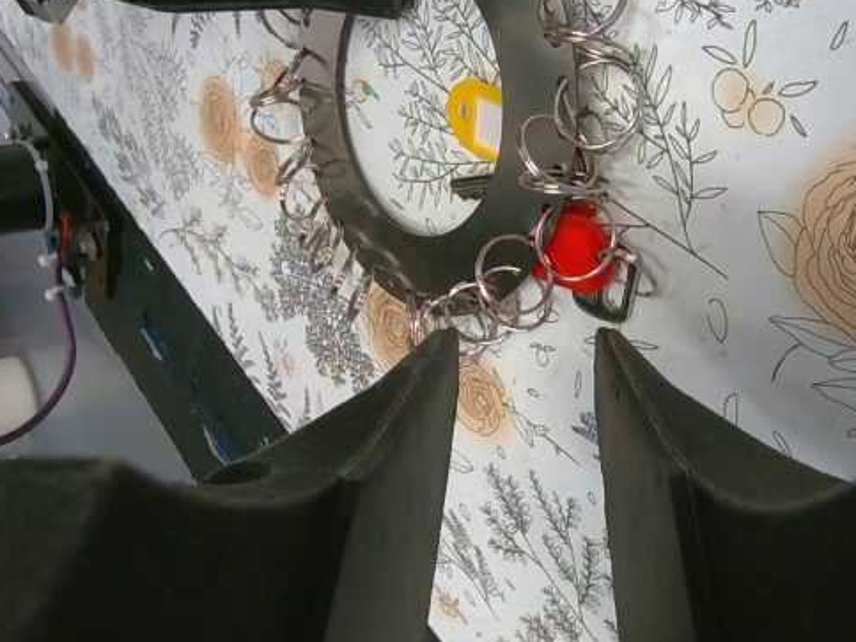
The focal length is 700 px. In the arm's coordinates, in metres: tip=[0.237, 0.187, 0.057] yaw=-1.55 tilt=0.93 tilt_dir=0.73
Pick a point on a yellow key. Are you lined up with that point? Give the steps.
Yellow key: pixel (472, 103)
Spot straight below the gripper: (643, 298)
Offset right in the image ≈ -0.061 m
Offset up in the image ≈ 0.050 m
Image right, in the arm's axes = (cos(yaw), sin(yaw)) = (cos(-1.55), sin(-1.55)) = (0.021, -1.000)
Image up, in the arm's axes = (-sin(yaw), cos(yaw)) = (1.000, 0.021)
Move = offset right * image right + offset up * image up = -0.061 * (0.021, -1.000) + 0.050 * (1.000, 0.021) = (0.049, 0.062) m
Target = tip + move = (0.237, 0.187) + (0.049, 0.062) = (0.286, 0.249) m
Length of the move = sqrt(0.049^2 + 0.062^2) = 0.079 m
Lined up (within 0.02 m)? 0.079 >= 0.02, so no
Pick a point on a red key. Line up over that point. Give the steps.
Red key: pixel (578, 245)
Spot straight below the gripper: (643, 298)
Offset right in the image ≈ -0.016 m
Offset up in the image ≈ 0.013 m
Image right, in the arm's axes = (cos(yaw), sin(yaw)) = (cos(-1.55), sin(-1.55)) = (0.021, -1.000)
Image up, in the arm's axes = (-sin(yaw), cos(yaw)) = (1.000, 0.021)
Move = offset right * image right + offset up * image up = -0.016 * (0.021, -1.000) + 0.013 * (1.000, 0.021) = (0.013, 0.016) m
Target = tip + move = (0.237, 0.187) + (0.013, 0.016) = (0.250, 0.203) m
Length of the move = sqrt(0.013^2 + 0.016^2) = 0.021 m
Already lined up (within 0.02 m)? 0.021 >= 0.02, so no
